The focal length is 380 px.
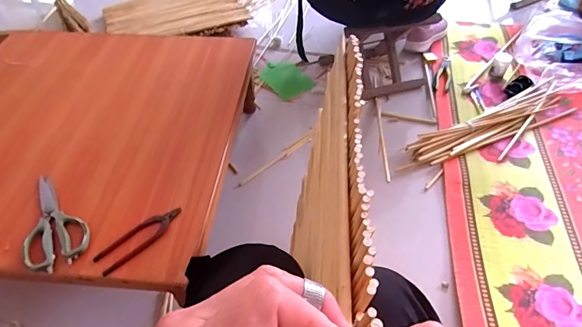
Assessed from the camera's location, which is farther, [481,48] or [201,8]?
[201,8]

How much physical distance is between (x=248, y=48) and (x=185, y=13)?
68.2cm

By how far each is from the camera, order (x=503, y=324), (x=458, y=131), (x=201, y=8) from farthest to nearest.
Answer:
(x=201, y=8) > (x=458, y=131) > (x=503, y=324)

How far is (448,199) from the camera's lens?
37.64 inches

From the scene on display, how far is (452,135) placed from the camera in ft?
3.416

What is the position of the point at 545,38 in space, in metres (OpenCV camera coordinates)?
(0.850, -0.416, 1.285)

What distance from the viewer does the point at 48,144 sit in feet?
2.697

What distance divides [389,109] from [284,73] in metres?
0.386

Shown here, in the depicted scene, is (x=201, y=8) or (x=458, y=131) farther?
(x=201, y=8)

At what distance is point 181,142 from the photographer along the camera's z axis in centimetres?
79.9

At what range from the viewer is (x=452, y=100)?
1190 millimetres

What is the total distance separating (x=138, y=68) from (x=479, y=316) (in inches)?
37.79

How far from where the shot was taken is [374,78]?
4.129 feet

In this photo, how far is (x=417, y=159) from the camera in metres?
1.031

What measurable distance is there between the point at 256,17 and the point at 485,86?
876 millimetres

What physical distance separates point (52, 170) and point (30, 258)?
224mm

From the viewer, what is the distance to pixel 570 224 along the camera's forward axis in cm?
89.4

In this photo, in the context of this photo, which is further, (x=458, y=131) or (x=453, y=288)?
(x=458, y=131)

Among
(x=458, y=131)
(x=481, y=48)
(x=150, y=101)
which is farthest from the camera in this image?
(x=481, y=48)

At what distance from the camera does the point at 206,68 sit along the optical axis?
96.2cm

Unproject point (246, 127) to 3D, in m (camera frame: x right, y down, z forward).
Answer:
(-0.137, -0.110, 1.185)

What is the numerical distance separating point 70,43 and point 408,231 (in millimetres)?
1032

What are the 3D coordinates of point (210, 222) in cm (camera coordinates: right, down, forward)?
(-14.7, 10.7, 70.2)
